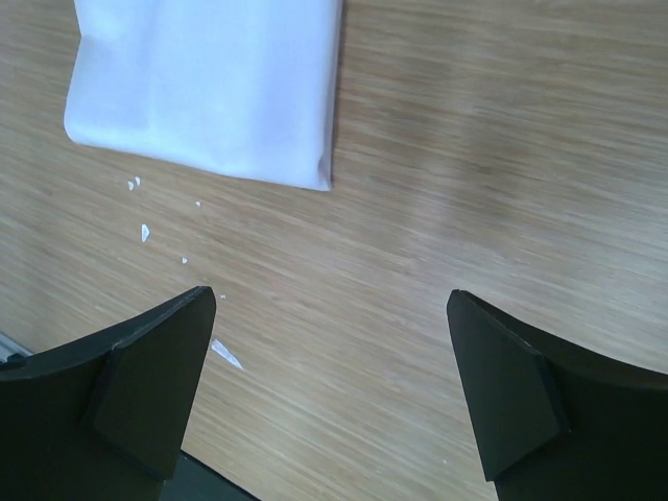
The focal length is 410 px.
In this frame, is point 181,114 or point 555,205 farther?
point 181,114

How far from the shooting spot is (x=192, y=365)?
0.129 meters

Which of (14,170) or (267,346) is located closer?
(267,346)

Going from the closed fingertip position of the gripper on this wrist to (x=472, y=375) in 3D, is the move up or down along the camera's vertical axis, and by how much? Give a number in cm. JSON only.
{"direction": "down", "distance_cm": 2.0}

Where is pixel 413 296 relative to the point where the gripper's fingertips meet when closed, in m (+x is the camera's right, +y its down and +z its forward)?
(0.053, 0.012, 0.112)

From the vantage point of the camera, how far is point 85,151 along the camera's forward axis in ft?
1.173

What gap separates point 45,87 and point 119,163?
0.103 meters

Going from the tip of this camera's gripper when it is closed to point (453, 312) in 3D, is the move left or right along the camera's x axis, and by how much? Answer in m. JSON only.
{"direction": "right", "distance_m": 0.045}

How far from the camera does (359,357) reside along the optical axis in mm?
292

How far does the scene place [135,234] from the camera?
1.173 ft

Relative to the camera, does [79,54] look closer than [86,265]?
Yes

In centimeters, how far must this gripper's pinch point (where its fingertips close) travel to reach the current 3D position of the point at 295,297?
15.5

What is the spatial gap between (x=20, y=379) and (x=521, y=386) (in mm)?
95

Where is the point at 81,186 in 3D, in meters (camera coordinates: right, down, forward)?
(-0.232, -0.058, 0.371)

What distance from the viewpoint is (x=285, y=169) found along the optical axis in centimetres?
25.4

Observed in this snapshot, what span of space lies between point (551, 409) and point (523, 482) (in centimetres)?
2.5

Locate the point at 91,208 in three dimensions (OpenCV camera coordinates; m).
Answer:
(-0.225, -0.039, 0.374)

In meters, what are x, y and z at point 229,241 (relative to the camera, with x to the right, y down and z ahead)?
(-0.082, -0.006, 0.314)

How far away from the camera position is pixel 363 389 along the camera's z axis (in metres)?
0.297

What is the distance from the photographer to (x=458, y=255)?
9.53 inches

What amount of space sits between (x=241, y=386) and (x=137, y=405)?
27.3 cm

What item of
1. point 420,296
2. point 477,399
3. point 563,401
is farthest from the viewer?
point 420,296

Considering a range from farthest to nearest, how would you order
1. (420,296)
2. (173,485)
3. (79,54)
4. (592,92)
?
(173,485) > (79,54) > (420,296) > (592,92)

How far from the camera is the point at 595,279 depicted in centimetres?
21.4

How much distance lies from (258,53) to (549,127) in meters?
0.169

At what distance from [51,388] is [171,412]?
0.053 m

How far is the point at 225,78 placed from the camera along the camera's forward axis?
0.830ft
